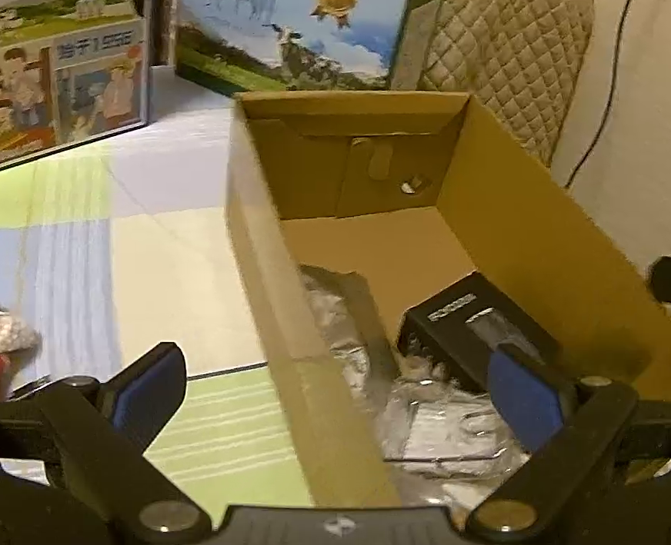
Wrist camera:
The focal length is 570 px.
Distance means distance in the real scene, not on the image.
Distance (the point at (425, 354), the point at (163, 93))	44 centimetres.
spatial distance the point at (580, 104) to the point at (478, 327)	70 centimetres.
depth order the point at (478, 327) vs the point at (580, 104) - farther	The point at (580, 104).
the point at (163, 93) depth from viewpoint	63 centimetres.
distance camera to the point at (124, 484)	7 centimetres.
the point at (425, 354) z-depth	40 centimetres.
nearer item, the point at (360, 69) vs the point at (173, 64)	The point at (360, 69).
dist the point at (124, 484) to the point at (173, 64)	70 centimetres.
